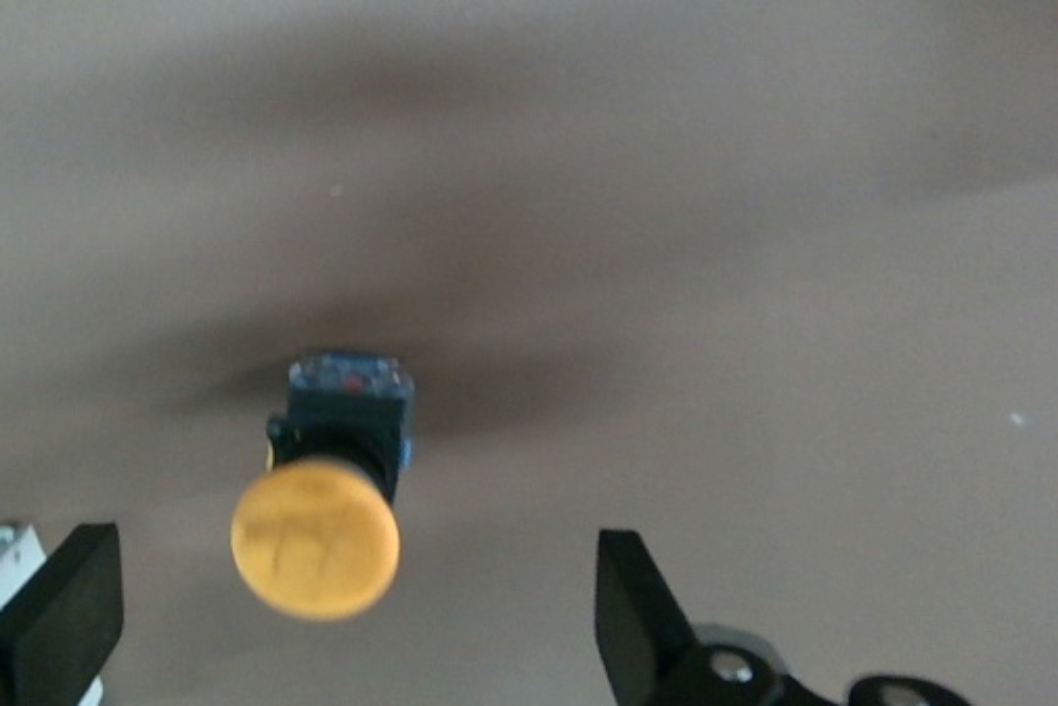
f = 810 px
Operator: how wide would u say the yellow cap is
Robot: 39 millimetres, roughly.
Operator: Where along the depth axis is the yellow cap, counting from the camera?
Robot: 184 millimetres or so.
